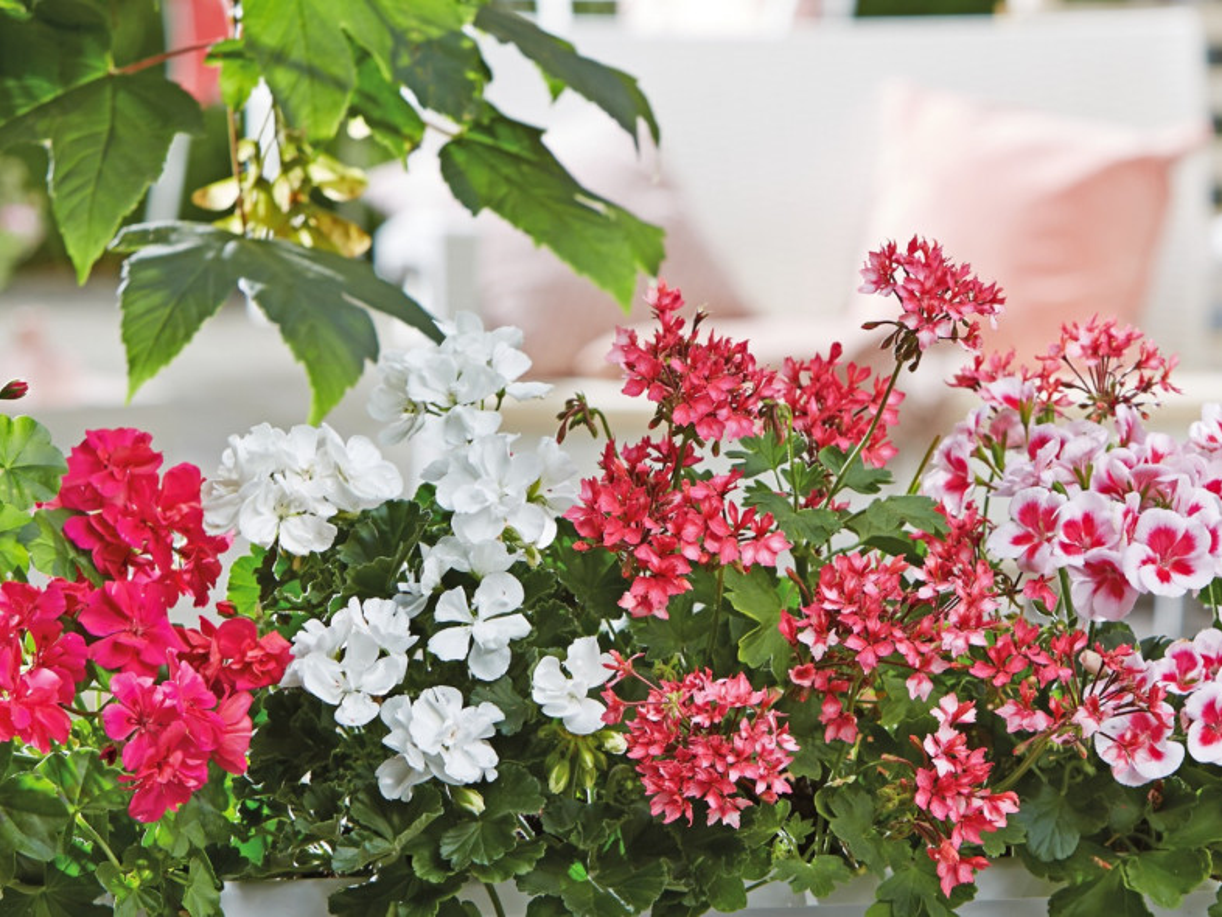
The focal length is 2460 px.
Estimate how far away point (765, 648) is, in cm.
104.3
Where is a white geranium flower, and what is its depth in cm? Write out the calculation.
Location: (296, 485)
Opposite edges: (205, 499), (397, 470)
Size in pixels = √((397 − 205)² + (499 − 470)²) = 194 px
Actual size ≈ 8.4 cm
Depth = focal length × actual size / size in pixels = 2460 × 8.4 / 194 = 106.5 cm
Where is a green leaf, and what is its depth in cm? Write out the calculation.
Location: (272, 283)
Opposite edges: (122, 280), (442, 334)
Size in pixels = √((442 − 122)² + (334 − 280)²) = 325 px
Actual size ≈ 15.2 cm
Depth = focal length × actual size / size in pixels = 2460 × 15.2 / 325 = 115.1 cm
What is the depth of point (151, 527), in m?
1.048
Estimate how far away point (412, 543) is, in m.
1.071
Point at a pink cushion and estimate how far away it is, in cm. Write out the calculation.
Location: (555, 283)
Opposite edges: (369, 198), (743, 299)
Size in pixels = √((743 − 369)² + (299 − 198)²) = 387 px
Actual size ≈ 46.7 cm
Depth = focal length × actual size / size in pixels = 2460 × 46.7 / 387 = 296.9 cm
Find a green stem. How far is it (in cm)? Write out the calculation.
Location: (868, 431)
Opposite edges: (830, 499), (900, 361)
Size in pixels = √((900 − 830)² + (499 − 361)²) = 155 px
Actual size ≈ 6.7 cm
Depth = focal length × actual size / size in pixels = 2460 × 6.7 / 155 = 106.3 cm
